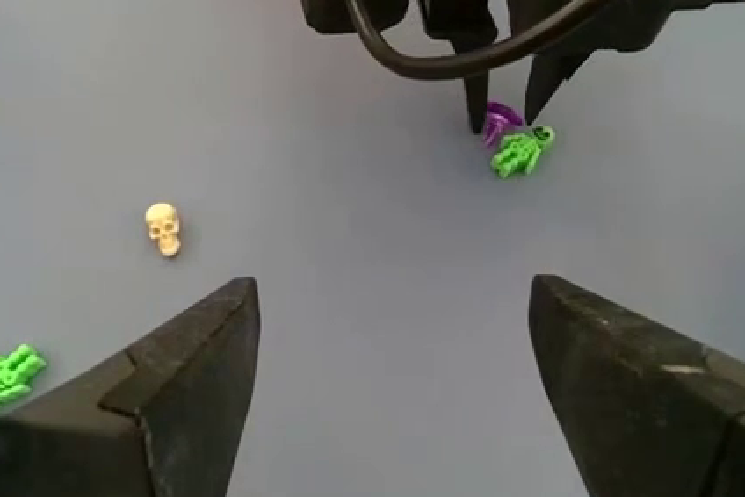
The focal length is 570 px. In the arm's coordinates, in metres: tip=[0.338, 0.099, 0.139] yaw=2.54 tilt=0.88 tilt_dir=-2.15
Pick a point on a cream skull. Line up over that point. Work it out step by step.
Cream skull: pixel (160, 216)
Going straight down, the gripper lands at: (376, 431)
Error right in the picture ≈ -0.096 m
Error up in the picture ≈ 0.089 m
Picture right, in the arm's axes = (cos(yaw), sin(yaw)) = (cos(2.54), sin(2.54)) = (-0.824, 0.566)
Picture up, in the arm's axes = (-sin(yaw), cos(yaw)) = (-0.566, -0.824)
Move = error right * picture right + error up * picture up = -0.096 * (-0.824, 0.566) + 0.089 * (-0.566, -0.824) = (0.029, -0.128) m
Target = tip + move = (0.338, 0.099) + (0.029, -0.128) = (0.367, -0.029) m
Length of the move = sqrt(0.029^2 + (-0.128)^2) = 0.131 m
Lined up before moving (within 0.02 m)? 0.131 >= 0.02, so no
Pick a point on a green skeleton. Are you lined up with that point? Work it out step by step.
Green skeleton: pixel (524, 148)
Going straight down, the gripper lands at: (376, 431)
Error right in the picture ≈ 0.074 m
Error up in the picture ≈ 0.129 m
Picture right, in the arm's axes = (cos(yaw), sin(yaw)) = (cos(2.54), sin(2.54)) = (-0.824, 0.566)
Picture up, in the arm's axes = (-sin(yaw), cos(yaw)) = (-0.566, -0.824)
Move = error right * picture right + error up * picture up = 0.074 * (-0.824, 0.566) + 0.129 * (-0.566, -0.824) = (-0.134, -0.064) m
Target = tip + move = (0.338, 0.099) + (-0.134, -0.064) = (0.204, 0.035) m
Length of the move = sqrt((-0.134)^2 + (-0.064)^2) = 0.148 m
Lined up (within 0.02 m)? 0.148 >= 0.02, so no
